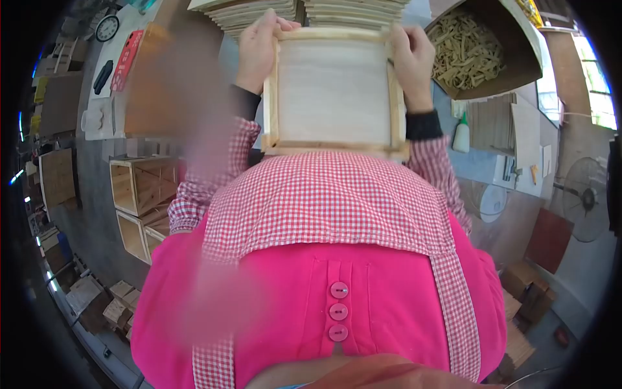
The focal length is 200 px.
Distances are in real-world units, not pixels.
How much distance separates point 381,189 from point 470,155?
0.714 meters

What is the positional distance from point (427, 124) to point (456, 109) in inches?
19.97

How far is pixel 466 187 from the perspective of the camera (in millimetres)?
1111

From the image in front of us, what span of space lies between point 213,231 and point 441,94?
0.774m

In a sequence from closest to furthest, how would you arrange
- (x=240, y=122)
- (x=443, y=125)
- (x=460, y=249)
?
(x=460, y=249), (x=240, y=122), (x=443, y=125)

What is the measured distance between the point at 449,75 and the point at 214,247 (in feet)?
2.567

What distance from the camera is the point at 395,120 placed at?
0.263m

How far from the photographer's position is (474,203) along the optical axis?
39.92 inches

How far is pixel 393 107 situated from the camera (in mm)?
262

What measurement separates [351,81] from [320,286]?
0.267 meters

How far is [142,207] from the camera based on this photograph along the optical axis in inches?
25.29

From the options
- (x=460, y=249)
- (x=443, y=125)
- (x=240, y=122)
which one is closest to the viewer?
(x=460, y=249)

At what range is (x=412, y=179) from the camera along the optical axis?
0.649ft

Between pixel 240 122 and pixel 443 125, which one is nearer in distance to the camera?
pixel 240 122

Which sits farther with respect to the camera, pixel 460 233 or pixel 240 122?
pixel 240 122

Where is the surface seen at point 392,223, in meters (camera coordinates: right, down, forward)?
(0.062, 0.032, 0.158)

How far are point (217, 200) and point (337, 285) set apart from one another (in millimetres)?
137

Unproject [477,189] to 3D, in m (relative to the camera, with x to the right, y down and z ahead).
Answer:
(1.066, 0.024, 1.021)

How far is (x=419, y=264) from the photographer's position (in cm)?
14.1

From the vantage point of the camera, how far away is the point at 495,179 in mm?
634

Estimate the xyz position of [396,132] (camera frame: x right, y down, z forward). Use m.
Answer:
(0.112, -0.077, 0.266)

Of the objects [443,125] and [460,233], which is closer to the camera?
[460,233]

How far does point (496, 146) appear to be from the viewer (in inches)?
17.34
